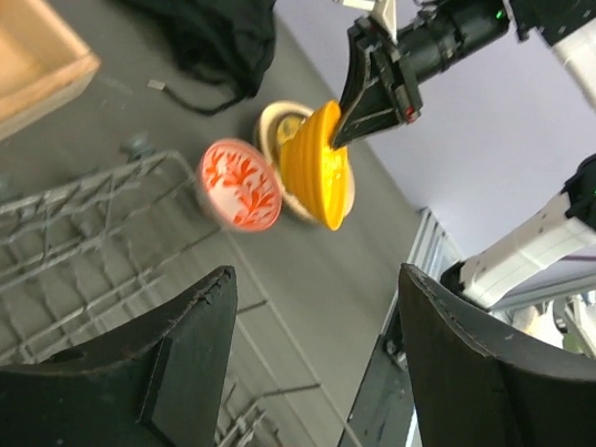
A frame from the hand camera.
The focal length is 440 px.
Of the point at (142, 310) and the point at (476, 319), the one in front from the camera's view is the point at (476, 319).
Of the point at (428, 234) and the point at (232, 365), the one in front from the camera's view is the point at (232, 365).
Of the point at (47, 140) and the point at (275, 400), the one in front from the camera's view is the point at (47, 140).
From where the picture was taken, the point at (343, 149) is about 48.1 cm away.
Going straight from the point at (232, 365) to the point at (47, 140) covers 29.7 cm.
